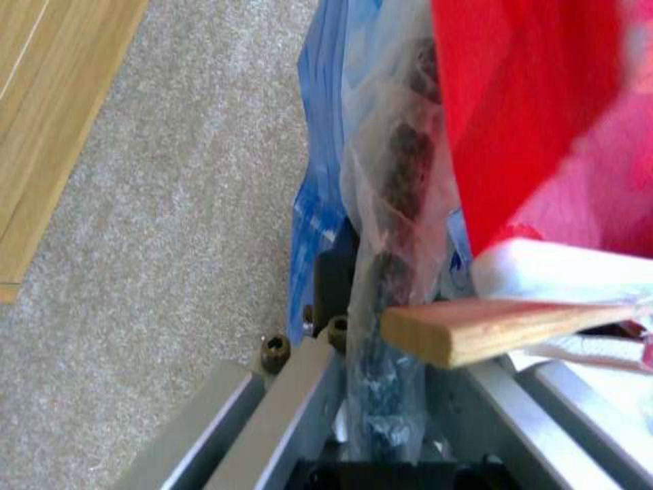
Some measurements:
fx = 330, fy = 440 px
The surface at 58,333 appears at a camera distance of 13.7 inches.
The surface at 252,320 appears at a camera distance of 13.7 inches.
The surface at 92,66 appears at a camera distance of 13.5 inches.
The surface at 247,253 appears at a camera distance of 14.0 inches.
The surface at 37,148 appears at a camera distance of 12.5 inches.
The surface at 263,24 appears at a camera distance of 14.9 inches.
